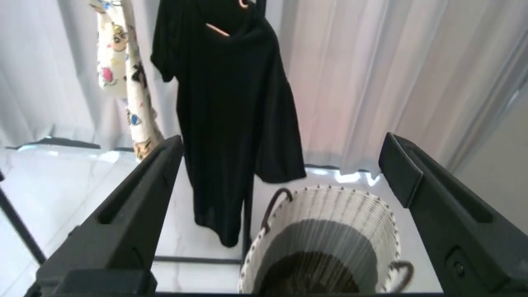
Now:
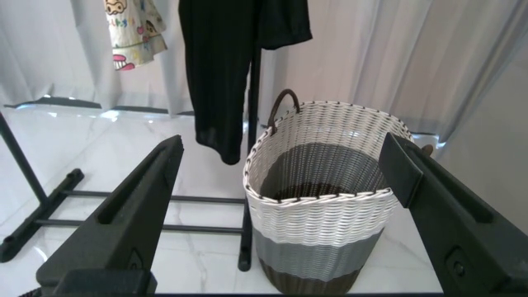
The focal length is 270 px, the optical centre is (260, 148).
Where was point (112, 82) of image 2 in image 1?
[112, 125]
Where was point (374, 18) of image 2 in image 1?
[369, 74]
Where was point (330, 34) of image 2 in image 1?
[326, 86]
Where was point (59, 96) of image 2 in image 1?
[60, 137]
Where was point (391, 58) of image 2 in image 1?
[385, 109]
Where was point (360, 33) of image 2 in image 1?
[355, 86]
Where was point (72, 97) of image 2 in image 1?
[72, 138]
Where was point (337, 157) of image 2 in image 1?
[329, 230]
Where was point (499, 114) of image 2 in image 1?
[487, 178]
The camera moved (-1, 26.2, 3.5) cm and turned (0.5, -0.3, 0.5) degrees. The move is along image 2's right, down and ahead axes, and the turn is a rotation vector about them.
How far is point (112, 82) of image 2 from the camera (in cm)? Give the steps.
In image 1: (112, 125)
Lens distortion: small
Corrected for the turn = (112, 125) rotated by (-0.5, 0.3, -0.5) degrees = (114, 129)
Disparity in y = 129 − 82 = 47 px
Pixels from centre = 129 − 148 = -19 px
Depth = (focal length × move down − pixels from centre × move ahead) / disparity = (270 × 26.2 − (-19) × 3.5) / 47 = (7074 − (-66.5)) / 47 = 7140.5 / 47 = 151.9 cm
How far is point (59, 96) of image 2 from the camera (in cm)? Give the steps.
In image 1: (60, 137)
Lens distortion: small
Corrected for the turn = (60, 137) rotated by (-0.5, 0.3, -0.5) degrees = (62, 141)
Disparity in y = 141 − 96 = 45 px
Pixels from centre = 141 − 148 = -7 px
Depth = (focal length × move down − pixels from centre × move ahead) / disparity = (270 × 26.2 − (-7) × 3.5) / 45 = (7074 − (-24.5)) / 45 = 7098.5 / 45 = 157.7 cm
